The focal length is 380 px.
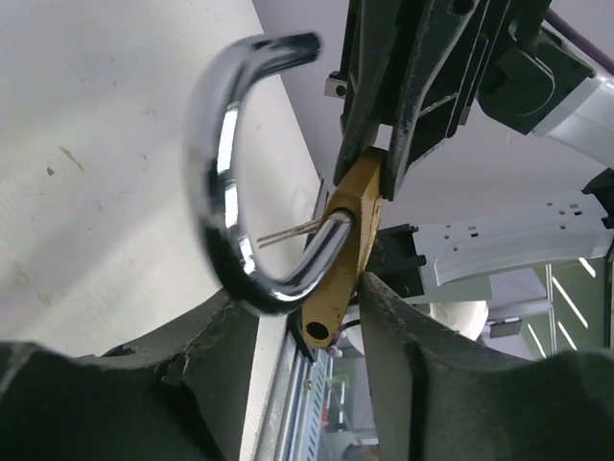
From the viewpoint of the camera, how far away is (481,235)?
421mm

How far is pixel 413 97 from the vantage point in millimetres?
140

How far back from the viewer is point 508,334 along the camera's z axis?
2848 mm

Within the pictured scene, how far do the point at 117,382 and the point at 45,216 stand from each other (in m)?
0.157

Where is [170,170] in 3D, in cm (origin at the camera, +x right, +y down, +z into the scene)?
(-9.7, -4.5, 26.6)

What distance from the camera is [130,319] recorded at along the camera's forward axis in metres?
0.200

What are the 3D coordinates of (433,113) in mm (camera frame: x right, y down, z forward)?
(62, -60, 186)

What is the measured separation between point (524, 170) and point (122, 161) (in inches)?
27.72

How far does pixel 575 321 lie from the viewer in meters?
2.976

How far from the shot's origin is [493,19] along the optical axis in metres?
0.172

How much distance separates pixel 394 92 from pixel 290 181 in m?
0.385

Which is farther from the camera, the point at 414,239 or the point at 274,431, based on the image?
the point at 414,239

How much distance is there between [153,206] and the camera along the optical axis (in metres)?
0.240

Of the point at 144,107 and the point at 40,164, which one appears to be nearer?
the point at 40,164

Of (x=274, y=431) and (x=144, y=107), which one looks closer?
(x=144, y=107)

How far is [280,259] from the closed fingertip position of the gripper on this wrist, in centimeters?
27.8

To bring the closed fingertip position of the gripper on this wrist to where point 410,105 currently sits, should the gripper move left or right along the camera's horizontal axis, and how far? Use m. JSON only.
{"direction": "right", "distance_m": 0.038}

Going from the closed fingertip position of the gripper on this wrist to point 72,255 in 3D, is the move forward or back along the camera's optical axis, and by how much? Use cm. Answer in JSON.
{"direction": "forward", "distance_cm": 2.7}

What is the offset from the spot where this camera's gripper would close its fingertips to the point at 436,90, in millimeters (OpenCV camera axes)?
(61, -86, 27)

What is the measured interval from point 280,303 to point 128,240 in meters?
0.169

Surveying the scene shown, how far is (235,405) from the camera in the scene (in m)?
0.098

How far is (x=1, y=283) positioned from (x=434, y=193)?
707 mm

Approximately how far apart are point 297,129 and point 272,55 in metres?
0.593

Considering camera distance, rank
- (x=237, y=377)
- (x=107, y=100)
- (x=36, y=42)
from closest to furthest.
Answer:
(x=237, y=377)
(x=36, y=42)
(x=107, y=100)

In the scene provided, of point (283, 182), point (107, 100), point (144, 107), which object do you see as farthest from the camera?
point (283, 182)

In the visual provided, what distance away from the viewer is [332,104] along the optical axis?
0.682 meters

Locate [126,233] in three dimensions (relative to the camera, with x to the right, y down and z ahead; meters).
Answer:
(-0.103, 0.000, 0.212)
